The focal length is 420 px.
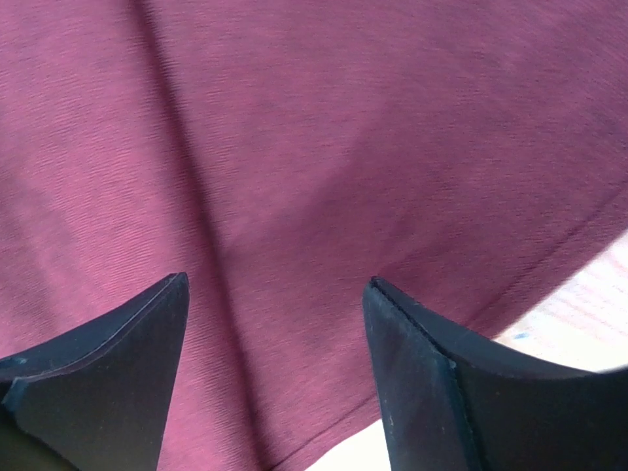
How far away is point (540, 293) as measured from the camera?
140mm

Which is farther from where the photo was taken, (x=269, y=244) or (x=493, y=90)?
(x=269, y=244)

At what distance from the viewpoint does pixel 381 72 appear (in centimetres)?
13.4

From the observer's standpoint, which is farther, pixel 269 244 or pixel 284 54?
pixel 269 244

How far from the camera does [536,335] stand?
144 millimetres

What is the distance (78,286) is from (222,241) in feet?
0.267

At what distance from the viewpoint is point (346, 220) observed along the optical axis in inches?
5.89

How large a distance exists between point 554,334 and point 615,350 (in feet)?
0.056

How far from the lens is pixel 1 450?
2.05 inches

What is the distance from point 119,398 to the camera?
3.29 inches

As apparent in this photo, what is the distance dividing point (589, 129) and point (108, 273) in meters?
0.184

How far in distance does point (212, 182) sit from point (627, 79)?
0.130 meters

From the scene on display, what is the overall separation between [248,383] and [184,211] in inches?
3.12

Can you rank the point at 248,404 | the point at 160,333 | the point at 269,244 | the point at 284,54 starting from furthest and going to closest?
the point at 248,404, the point at 269,244, the point at 284,54, the point at 160,333

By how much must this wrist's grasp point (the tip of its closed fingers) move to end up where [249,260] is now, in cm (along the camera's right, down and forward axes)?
(-1.1, -0.7, 1.6)

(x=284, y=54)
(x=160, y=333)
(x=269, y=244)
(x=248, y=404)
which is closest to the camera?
(x=160, y=333)

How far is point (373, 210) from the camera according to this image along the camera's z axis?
146 mm

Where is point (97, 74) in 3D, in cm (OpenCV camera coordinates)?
(-8.5, -6.3, 15.7)

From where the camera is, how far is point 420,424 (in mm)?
91

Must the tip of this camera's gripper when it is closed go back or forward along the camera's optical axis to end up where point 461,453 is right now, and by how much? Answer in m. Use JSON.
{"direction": "back", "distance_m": 0.077}

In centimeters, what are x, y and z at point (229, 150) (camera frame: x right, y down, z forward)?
(-3.2, -3.2, 15.4)

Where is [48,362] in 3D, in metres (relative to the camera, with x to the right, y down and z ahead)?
(-0.046, 0.022, 0.069)

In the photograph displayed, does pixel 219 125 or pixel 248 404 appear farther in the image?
pixel 248 404

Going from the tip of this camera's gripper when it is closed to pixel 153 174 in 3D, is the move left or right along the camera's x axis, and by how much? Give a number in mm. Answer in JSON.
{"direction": "left", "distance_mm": 49}

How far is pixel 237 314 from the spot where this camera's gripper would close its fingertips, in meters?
0.034

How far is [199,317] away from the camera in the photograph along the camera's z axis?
17.3cm

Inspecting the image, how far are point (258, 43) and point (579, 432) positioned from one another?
134 millimetres
